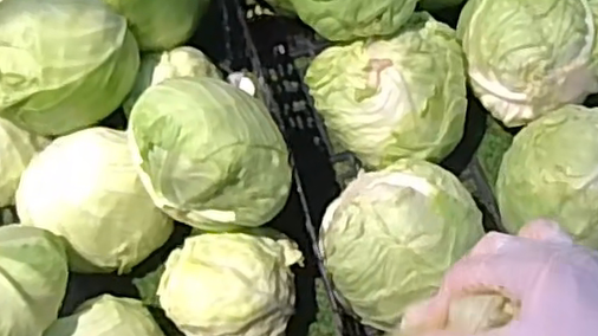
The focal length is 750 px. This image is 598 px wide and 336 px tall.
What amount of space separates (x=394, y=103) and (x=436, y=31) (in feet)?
0.288

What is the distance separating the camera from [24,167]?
0.733m

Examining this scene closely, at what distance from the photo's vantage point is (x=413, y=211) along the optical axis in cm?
61.8

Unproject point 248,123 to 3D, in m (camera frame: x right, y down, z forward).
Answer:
(-0.041, -0.037, 0.618)

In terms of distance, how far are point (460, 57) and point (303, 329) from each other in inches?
11.86

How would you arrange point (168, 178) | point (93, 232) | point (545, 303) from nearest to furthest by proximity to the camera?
point (545, 303), point (168, 178), point (93, 232)

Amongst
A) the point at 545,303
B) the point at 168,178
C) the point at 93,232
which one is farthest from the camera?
the point at 93,232

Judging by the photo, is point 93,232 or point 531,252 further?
point 93,232

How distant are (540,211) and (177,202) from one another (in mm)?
312

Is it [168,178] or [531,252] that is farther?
[168,178]

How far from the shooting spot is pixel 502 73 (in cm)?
69.3

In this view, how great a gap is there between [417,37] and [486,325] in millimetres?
369

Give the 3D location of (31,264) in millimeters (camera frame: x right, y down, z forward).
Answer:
(-214, 76, 623)

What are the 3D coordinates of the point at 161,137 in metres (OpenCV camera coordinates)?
(-0.110, -0.025, 0.607)

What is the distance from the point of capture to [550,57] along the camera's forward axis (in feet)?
2.212

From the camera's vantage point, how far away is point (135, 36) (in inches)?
28.98

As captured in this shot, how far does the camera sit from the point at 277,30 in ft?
2.749

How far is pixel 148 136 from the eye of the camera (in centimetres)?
61.6

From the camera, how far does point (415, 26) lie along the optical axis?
2.286ft

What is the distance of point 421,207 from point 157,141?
0.728ft

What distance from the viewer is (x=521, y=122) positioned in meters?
0.720

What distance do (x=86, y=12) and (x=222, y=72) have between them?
184mm
